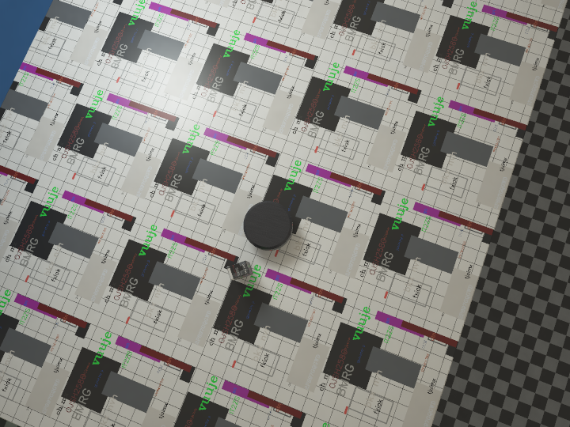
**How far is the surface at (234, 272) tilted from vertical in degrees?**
89

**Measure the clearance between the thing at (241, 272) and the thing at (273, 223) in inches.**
1

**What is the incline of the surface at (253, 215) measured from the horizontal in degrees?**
1

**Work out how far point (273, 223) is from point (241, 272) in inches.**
4

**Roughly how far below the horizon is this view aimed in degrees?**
80

